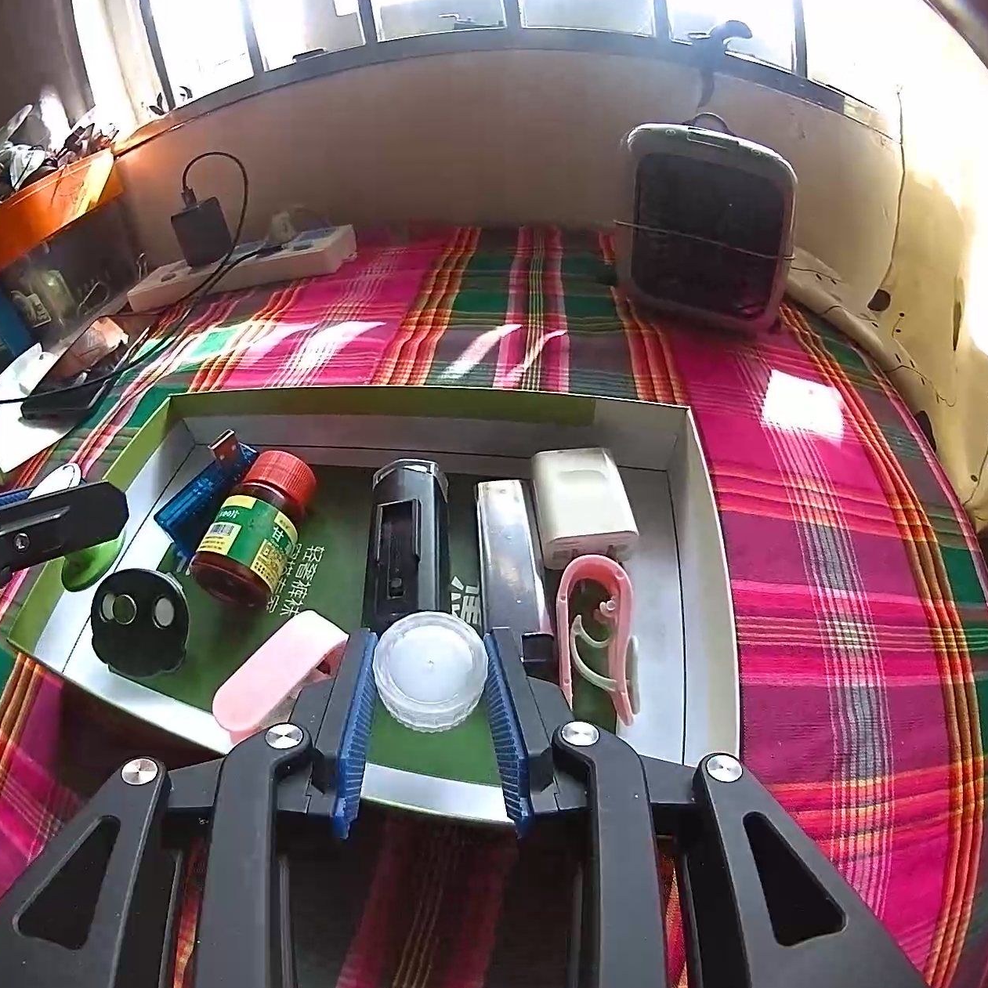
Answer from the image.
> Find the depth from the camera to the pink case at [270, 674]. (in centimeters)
12.8 cm
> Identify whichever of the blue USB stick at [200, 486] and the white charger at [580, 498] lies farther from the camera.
the blue USB stick
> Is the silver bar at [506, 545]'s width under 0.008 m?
no
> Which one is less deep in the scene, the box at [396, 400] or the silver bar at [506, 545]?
the silver bar
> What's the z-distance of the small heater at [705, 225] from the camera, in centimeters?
21.0 cm
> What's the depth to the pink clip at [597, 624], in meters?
0.134 m
